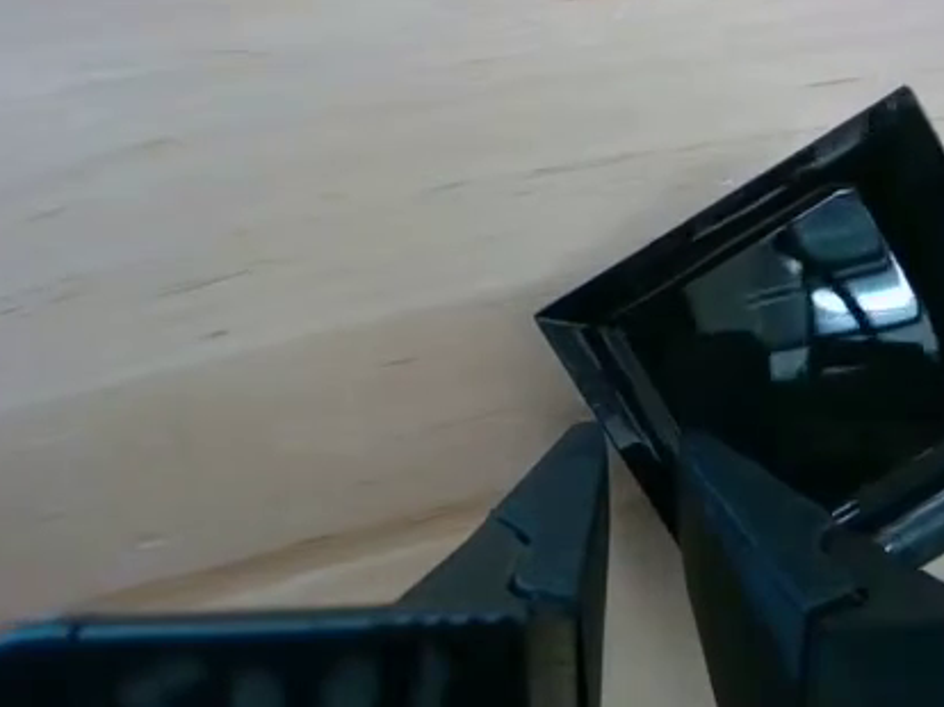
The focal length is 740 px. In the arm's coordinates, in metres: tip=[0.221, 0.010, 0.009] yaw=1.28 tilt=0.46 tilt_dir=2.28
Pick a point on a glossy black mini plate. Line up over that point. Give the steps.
Glossy black mini plate: pixel (817, 331)
Spot straight below the gripper: (651, 459)
Error right in the image ≈ 0.023 m
Error up in the image ≈ 0.018 m
Image right, in the arm's axes = (cos(yaw), sin(yaw)) = (cos(1.28), sin(1.28)) = (0.287, 0.958)
Image up, in the arm's axes = (-sin(yaw), cos(yaw)) = (-0.958, 0.287)
Move = error right × image right + error up × image up = 0.023 × (0.287, 0.958) + 0.018 × (-0.958, 0.287) = (-0.011, 0.027) m
Target = tip + move = (0.221, 0.010) + (-0.011, 0.027) = (0.210, 0.037) m
Distance to move = √((-0.011)² + 0.027²) = 0.029 m
Lined up before moving (within 0.02 m)? 0.029 ≥ 0.02, so no
